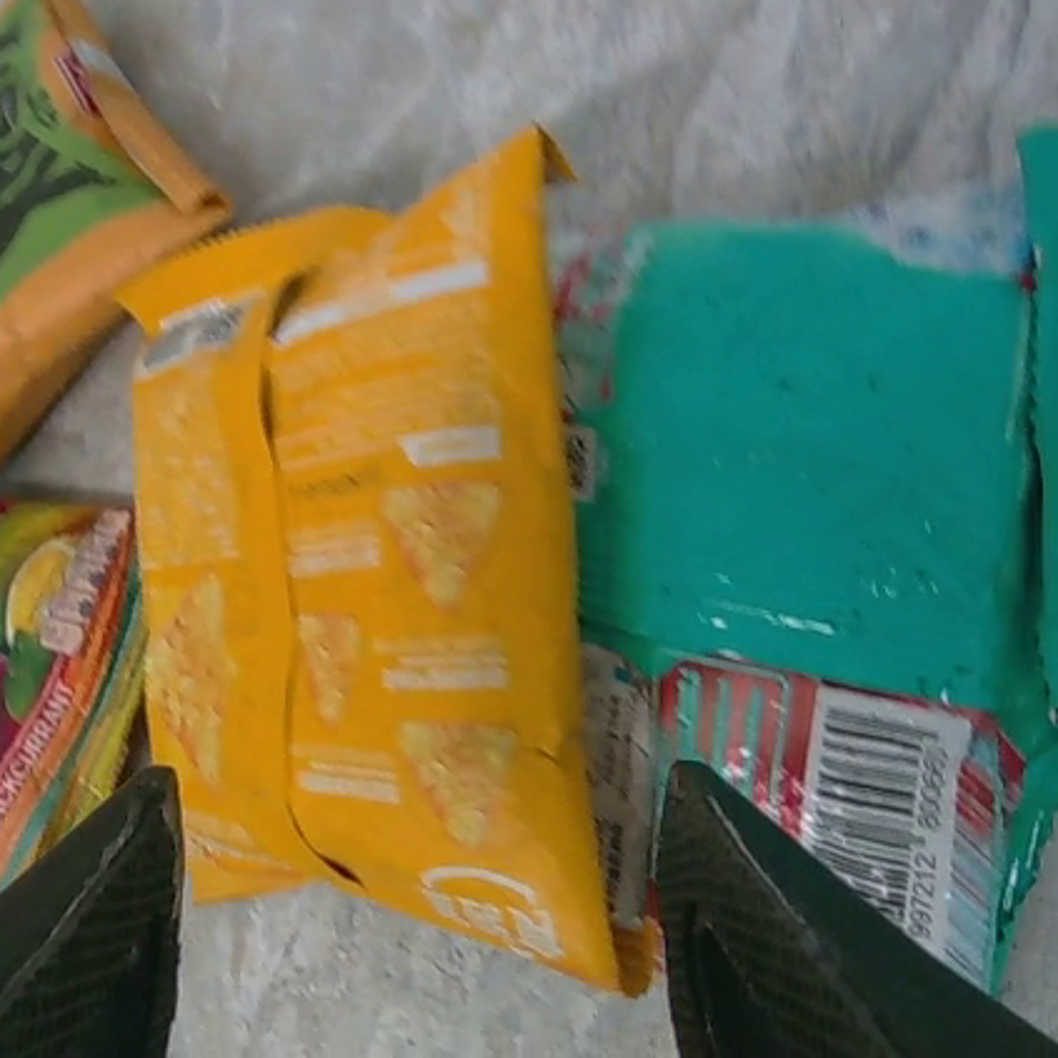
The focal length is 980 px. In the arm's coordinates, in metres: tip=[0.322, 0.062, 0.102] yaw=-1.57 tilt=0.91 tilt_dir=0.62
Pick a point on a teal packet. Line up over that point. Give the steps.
Teal packet: pixel (794, 408)
Spot straight below the gripper: (682, 777)
Offset right in the image ≈ 0.023 m
Offset up in the image ≈ 0.051 m
Image right, in the arm's axes = (cos(yaw), sin(yaw)) = (cos(-1.57), sin(-1.57)) = (0.001, -1.000)
Image up, in the arm's axes = (-sin(yaw), cos(yaw)) = (1.000, 0.001)
Move = offset right × image right + offset up × image up = 0.023 × (0.001, -1.000) + 0.051 × (1.000, 0.001) = (0.051, -0.023) m
New position = tip + move = (0.322, 0.062) + (0.051, -0.023) = (0.373, 0.039) m
Distance to move = √(0.051² + (-0.023)²) = 0.056 m
Lined up before the move (within 0.02 m)? 0.056 ≥ 0.02, so no
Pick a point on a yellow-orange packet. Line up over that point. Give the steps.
Yellow-orange packet: pixel (368, 584)
Spot straight below the gripper: (682, 777)
Offset right in the image ≈ -0.042 m
Offset up in the image ≈ 0.030 m
Image right, in the arm's axes = (cos(yaw), sin(yaw)) = (cos(-1.57), sin(-1.57)) = (0.001, -1.000)
Image up, in the arm's axes = (-sin(yaw), cos(yaw)) = (1.000, 0.001)
Move = offset right × image right + offset up × image up = -0.042 × (0.001, -1.000) + 0.030 × (1.000, 0.001) = (0.030, 0.042) m
New position = tip + move = (0.322, 0.062) + (0.030, 0.042) = (0.352, 0.104) m
Distance to move = √(0.030² + 0.042²) = 0.052 m
Lined up before the move (within 0.02 m)? 0.052 ≥ 0.02, so no
